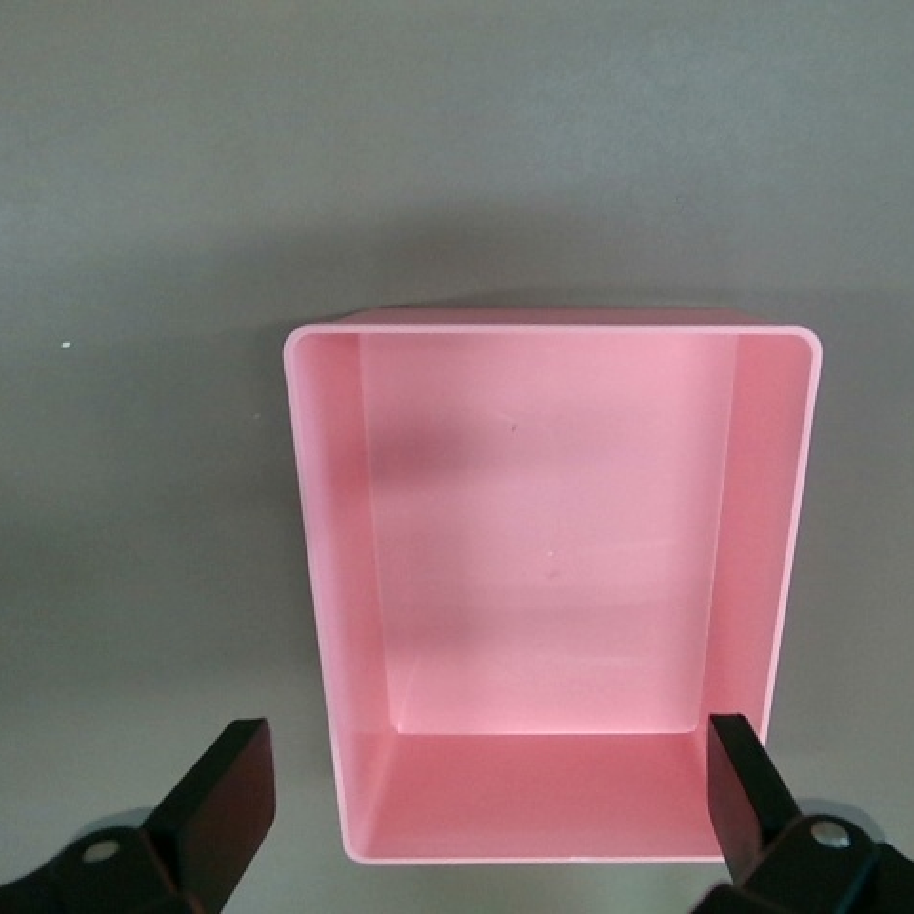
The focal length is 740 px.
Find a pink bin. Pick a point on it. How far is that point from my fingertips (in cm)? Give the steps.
Where the fingertips would meet: pixel (490, 728), depth ~ 16.4 cm
Pink bin: pixel (555, 494), depth ~ 45.5 cm
Forward = object depth - fingertip depth = 45.5 - 16.4 = 29.1 cm
Right of the fingertips ~ 2.0 cm
Down from the fingertips ~ -3.9 cm
Distance = sqrt(forward**2 + right**2 + down**2) = sqrt(29.1**2 + 2.0**2 + (-3.9)**2) = 29.4 cm
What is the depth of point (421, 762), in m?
0.499
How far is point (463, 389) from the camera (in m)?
0.431
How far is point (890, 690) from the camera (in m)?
0.510
